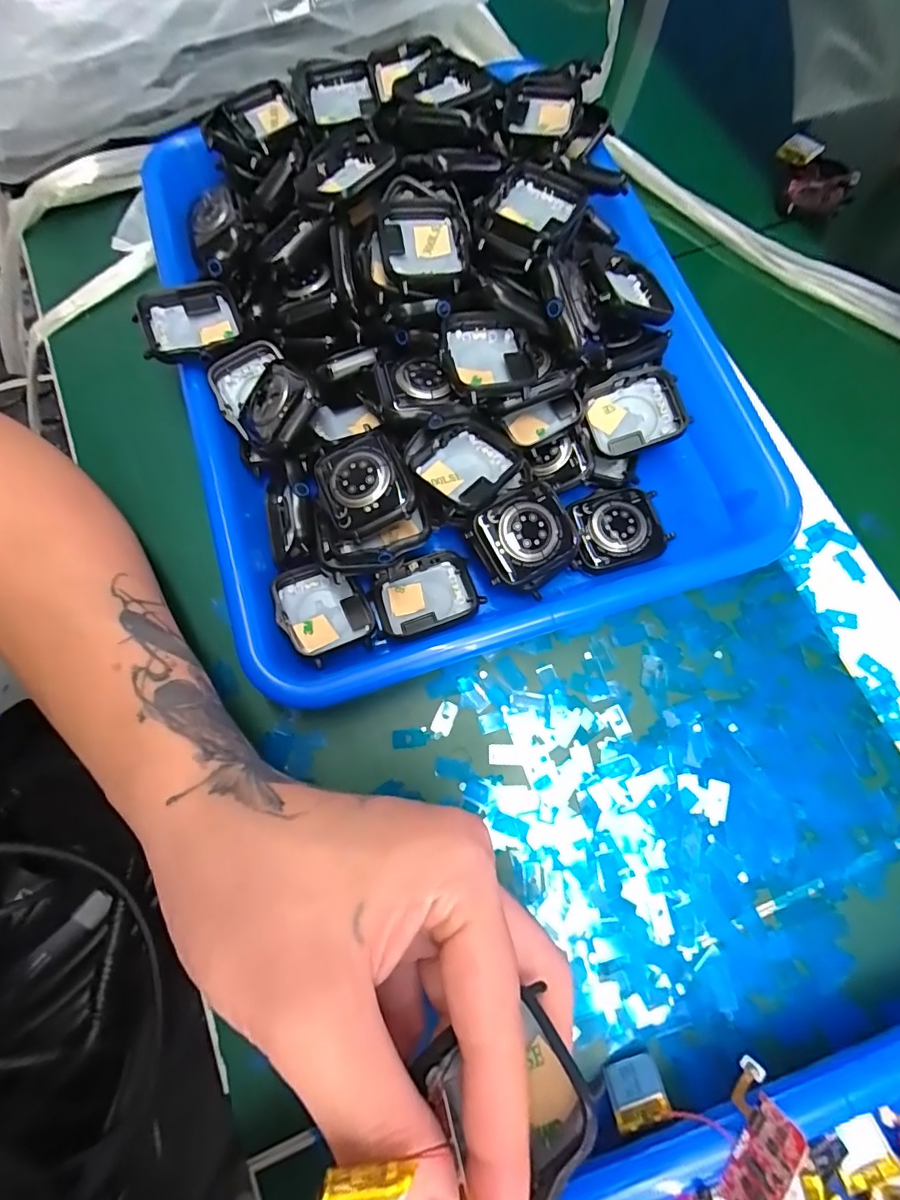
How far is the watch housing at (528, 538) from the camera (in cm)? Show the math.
Edge pixels: (483, 566), (567, 514)
Actual size ~ 4.2 cm
Apparent size = sqrt((567 - 483)**2 + (566 - 514)**2) = 99 px
Focal length ~ 510 px
Distance from the camera = focal length * actual size / apparent size = 510 * 4.2 / 99 = 21.6 cm
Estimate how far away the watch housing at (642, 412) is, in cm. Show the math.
Edge pixels: (588, 428), (678, 393)
Actual size ~ 4.6 cm
Apparent size = sqrt((678 - 588)**2 + (428 - 393)**2) = 97 px
Distance from the camera = focal length * actual size / apparent size = 510 * 4.6 / 97 = 24.2 cm
